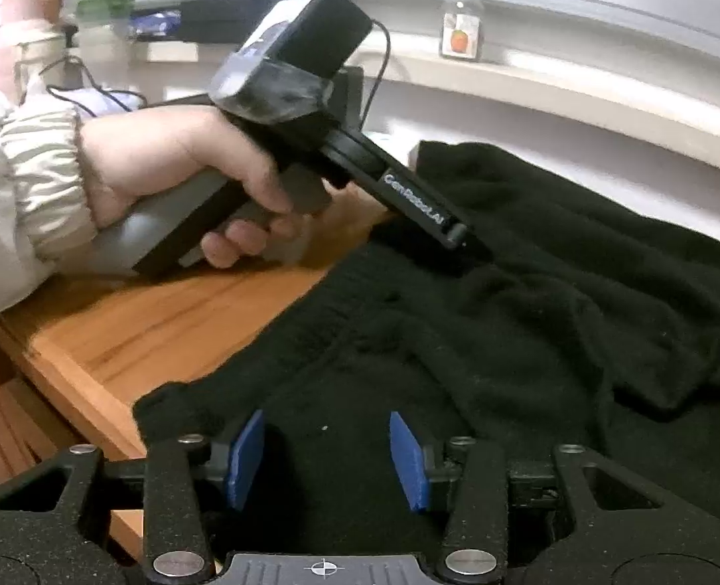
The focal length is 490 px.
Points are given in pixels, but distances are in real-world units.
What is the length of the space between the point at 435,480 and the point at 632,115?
0.39 m

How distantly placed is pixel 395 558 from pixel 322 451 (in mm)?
79

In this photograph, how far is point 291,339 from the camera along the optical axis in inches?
7.67

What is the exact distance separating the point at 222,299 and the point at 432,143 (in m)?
0.24

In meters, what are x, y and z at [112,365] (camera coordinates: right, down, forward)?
(-0.109, 0.032, 0.198)

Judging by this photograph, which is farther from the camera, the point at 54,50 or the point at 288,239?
the point at 54,50

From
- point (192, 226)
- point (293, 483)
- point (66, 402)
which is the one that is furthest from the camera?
point (192, 226)

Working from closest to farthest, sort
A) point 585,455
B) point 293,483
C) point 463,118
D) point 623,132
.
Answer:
point 585,455 → point 293,483 → point 623,132 → point 463,118

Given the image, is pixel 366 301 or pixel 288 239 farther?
pixel 288 239

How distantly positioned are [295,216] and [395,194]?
0.230 ft

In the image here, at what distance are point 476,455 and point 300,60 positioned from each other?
178 millimetres

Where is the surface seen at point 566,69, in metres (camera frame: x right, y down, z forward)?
(0.225, -0.240, 0.464)

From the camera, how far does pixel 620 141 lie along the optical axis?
40.7 cm

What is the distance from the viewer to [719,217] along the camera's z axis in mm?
374

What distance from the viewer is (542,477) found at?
0.280ft

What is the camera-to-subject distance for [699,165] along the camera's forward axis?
37.0cm

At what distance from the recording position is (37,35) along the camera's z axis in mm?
558

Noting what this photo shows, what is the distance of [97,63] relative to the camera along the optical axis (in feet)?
1.89

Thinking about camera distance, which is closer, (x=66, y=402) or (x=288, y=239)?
(x=66, y=402)

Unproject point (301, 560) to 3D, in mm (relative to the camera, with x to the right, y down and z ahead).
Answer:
(-7, 36, 59)

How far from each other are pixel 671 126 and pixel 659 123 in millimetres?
10

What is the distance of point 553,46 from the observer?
0.46 metres

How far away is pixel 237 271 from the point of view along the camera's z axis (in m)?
0.27
